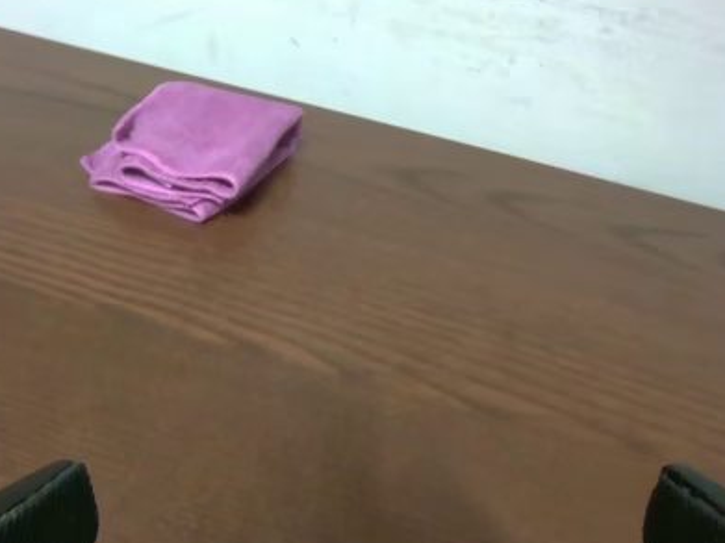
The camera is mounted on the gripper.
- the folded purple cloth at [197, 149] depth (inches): 17.1
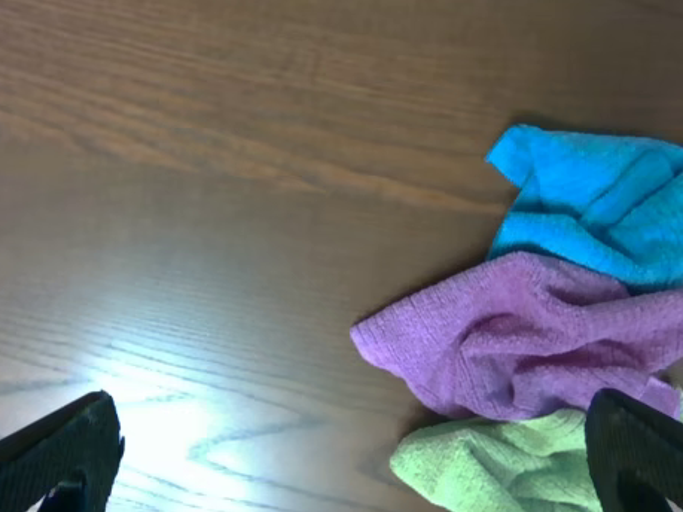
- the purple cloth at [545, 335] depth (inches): 13.3
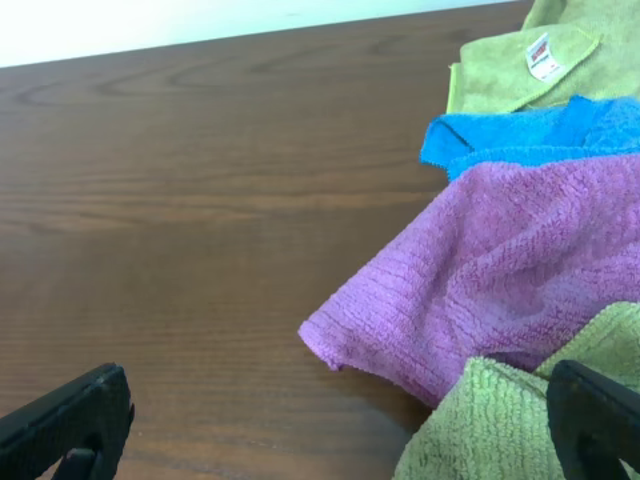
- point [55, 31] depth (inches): 24.3
